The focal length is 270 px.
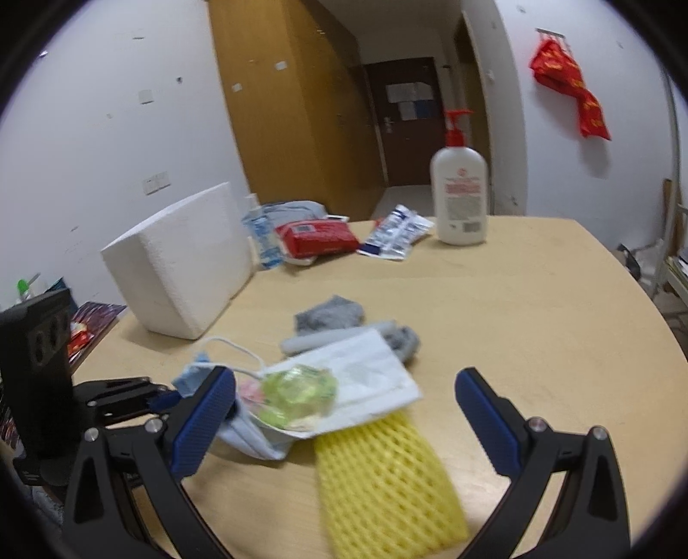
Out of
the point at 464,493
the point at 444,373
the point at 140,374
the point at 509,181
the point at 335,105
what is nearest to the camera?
the point at 464,493

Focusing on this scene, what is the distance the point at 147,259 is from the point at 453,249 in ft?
1.331

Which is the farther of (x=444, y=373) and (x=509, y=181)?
(x=509, y=181)

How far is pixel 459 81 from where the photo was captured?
208.9cm

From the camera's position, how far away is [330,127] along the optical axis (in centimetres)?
172.3

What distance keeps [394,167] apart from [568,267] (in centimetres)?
393.4

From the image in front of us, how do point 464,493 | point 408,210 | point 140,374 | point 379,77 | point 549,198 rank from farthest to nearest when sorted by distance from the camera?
1. point 379,77
2. point 549,198
3. point 408,210
4. point 140,374
5. point 464,493

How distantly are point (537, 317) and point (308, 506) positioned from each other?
0.263m

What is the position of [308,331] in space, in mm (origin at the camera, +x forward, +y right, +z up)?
(272, -38, -40)

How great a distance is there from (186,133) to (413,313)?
1.640 meters

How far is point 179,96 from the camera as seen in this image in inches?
39.23

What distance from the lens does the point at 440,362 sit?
20.8cm

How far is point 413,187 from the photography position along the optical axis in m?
3.653

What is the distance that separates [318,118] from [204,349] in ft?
5.728

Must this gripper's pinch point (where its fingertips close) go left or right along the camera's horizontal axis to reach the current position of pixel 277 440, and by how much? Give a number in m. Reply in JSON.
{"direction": "left", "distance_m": 0.046}

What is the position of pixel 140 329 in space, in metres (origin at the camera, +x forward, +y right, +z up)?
(0.366, -0.368, -0.066)

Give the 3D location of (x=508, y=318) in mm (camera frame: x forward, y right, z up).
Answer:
(227, 164, -26)

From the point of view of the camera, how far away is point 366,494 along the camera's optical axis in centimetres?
10.7

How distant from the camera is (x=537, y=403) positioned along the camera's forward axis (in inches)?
5.80

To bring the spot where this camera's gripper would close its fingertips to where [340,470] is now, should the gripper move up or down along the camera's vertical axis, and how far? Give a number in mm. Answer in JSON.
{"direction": "down", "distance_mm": 64}

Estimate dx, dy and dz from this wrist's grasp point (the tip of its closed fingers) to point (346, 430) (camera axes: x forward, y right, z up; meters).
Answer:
(0.019, 0.000, -0.049)

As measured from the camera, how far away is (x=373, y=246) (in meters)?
0.398

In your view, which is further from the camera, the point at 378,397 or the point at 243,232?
the point at 243,232

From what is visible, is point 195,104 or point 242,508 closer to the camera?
point 242,508

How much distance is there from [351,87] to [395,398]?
10.124ft

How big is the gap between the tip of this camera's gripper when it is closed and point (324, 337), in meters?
0.107

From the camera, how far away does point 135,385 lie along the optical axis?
0.143 metres
